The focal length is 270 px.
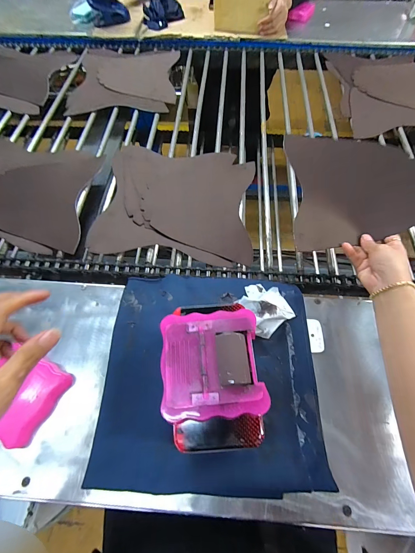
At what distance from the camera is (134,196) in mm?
576

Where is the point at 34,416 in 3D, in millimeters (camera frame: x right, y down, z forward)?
(-233, 188, 362)

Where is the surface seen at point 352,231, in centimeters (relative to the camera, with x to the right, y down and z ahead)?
(24.5, -7.5, 45.3)

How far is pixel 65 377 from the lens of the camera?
0.388 metres

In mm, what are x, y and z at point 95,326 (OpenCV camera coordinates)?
(-180, 80, 430)

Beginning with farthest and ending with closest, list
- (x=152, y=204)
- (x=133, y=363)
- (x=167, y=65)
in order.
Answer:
(x=167, y=65) → (x=152, y=204) → (x=133, y=363)

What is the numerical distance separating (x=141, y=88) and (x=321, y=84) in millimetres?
511

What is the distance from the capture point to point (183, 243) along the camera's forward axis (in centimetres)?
51.0

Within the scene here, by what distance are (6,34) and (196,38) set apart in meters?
0.647

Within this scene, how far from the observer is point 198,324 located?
0.978ft

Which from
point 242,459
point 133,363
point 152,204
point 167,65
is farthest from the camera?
point 167,65

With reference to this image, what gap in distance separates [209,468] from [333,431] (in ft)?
0.575

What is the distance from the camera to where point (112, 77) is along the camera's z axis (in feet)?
2.542

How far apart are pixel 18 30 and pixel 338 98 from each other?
1067 mm

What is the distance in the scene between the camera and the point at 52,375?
1.230ft

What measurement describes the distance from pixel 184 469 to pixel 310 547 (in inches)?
8.97

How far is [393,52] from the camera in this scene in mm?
844

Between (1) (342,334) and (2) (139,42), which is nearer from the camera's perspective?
(1) (342,334)

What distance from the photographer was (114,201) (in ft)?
1.880

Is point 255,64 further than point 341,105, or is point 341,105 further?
point 255,64

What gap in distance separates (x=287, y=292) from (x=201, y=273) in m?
0.157

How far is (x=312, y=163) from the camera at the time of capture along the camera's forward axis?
58.9cm

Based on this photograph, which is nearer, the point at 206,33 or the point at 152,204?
the point at 152,204
